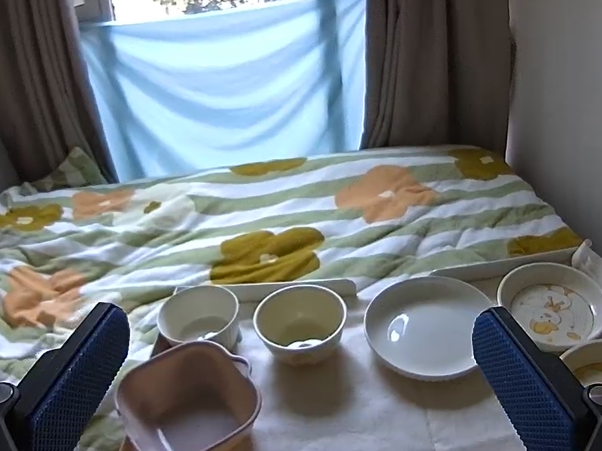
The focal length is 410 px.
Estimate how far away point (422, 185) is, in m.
1.25
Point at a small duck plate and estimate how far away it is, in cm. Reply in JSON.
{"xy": [553, 301], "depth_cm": 53.6}
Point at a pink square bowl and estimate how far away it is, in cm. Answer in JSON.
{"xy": [189, 404], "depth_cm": 45.1}
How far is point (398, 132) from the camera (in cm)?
156.2
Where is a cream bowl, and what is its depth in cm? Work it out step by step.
Position in the image: (300, 321)
Edges: (253, 326), (345, 322)
Size in the image = √((345 − 253)² + (326 − 322)²) = 92 px
True size ≈ 12.3 cm
Distance from the camera = focal length × true size ÷ size in the image = 410 × 12.3 ÷ 92 = 54.8 cm
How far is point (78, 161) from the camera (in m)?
1.52
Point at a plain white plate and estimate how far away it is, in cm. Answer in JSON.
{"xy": [426, 334], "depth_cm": 53.1}
